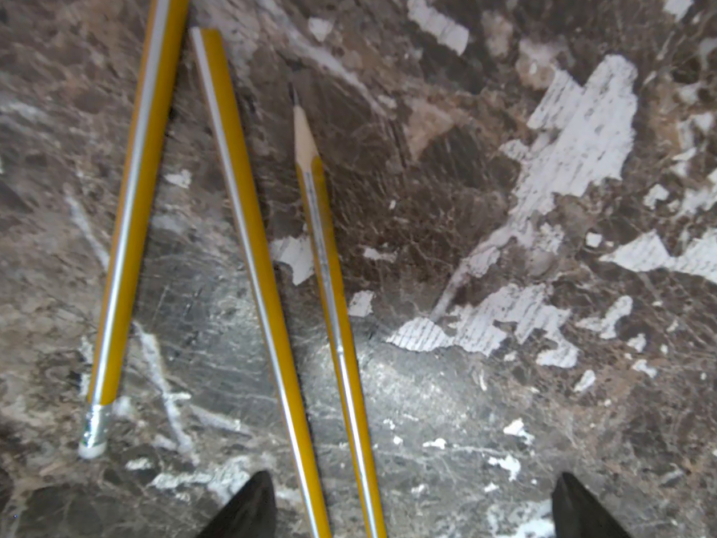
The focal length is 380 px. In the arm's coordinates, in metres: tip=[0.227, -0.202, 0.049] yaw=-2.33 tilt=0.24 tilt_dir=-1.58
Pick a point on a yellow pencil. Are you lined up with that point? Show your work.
Yellow pencil: pixel (308, 164)
Where the gripper would land: (392, 397)
Gap right in the image ≈ -0.022 m
Gap up in the image ≈ 0.073 m
Image right, in the arm's axes = (cos(yaw), sin(yaw)) = (cos(-2.33), sin(-2.33)) = (-0.688, -0.725)
Image up, in the arm's axes = (-sin(yaw), cos(yaw)) = (0.725, -0.688)
Move = gap right × image right + gap up × image up = -0.022 × (-0.688, -0.725) + 0.073 × (0.725, -0.688) = (0.068, -0.034) m
Goal = tip + move = (0.227, -0.202) + (0.068, -0.034) = (0.295, -0.236) m
Distance to move = √(0.068² + (-0.034)²) = 0.076 m
Lined up (within 0.02 m)? 0.076 ≥ 0.02, so no
